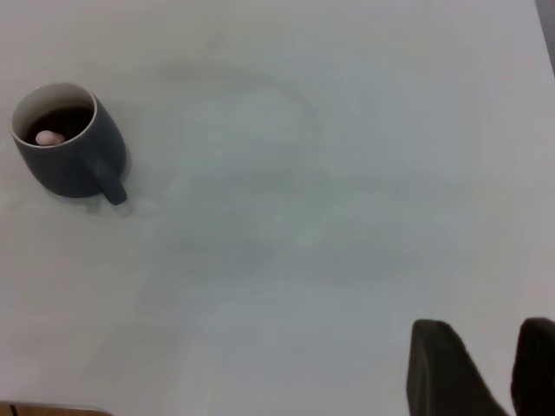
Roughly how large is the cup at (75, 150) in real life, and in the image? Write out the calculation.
Physical size ≈ 12.9 cm
Edge pixels: (34, 89), (109, 201)
Apparent size = sqrt((109 - 34)^2 + (201 - 89)^2) = 135 px
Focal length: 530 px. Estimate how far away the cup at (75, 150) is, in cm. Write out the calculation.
Distance from the camera = focal length * physical size / apparent size = 530 * 12.9 / 135 = 50.6 cm
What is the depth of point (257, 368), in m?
0.466
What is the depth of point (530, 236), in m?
0.534
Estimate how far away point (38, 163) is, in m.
0.491
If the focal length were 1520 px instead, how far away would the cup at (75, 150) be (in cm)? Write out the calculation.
Distance from the camera = focal length * physical size / apparent size = 1520 * 12.9 / 135 = 145.2 cm
